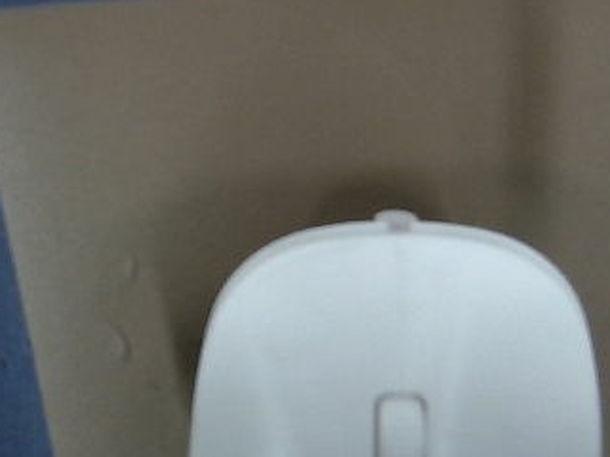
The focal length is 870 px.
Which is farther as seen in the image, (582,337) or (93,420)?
(93,420)

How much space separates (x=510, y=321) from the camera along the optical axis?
0.12m

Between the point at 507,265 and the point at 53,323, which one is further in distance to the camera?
the point at 53,323

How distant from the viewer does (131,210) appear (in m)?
0.13

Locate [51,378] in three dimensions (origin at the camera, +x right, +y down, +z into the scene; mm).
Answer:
(-42, 25, 145)

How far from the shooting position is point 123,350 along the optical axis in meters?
0.14

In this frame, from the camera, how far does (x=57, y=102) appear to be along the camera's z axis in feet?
0.42

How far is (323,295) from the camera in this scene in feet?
0.39

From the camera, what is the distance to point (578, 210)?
13.5cm

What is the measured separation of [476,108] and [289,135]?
28 mm

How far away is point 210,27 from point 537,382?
68 mm

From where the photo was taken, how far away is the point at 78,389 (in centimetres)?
14.6

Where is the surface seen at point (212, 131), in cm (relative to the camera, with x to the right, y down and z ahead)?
(-1.4, -1.4, 13.0)

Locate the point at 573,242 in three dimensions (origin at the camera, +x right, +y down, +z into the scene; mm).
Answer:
(42, 2, 137)

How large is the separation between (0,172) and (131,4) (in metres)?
0.03

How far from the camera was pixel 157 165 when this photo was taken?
0.13 m

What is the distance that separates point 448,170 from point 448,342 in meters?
0.03

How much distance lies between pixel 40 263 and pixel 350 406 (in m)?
0.05

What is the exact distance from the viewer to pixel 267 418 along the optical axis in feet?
0.40

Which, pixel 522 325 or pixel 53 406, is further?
pixel 53 406

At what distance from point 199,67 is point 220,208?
0.02 metres
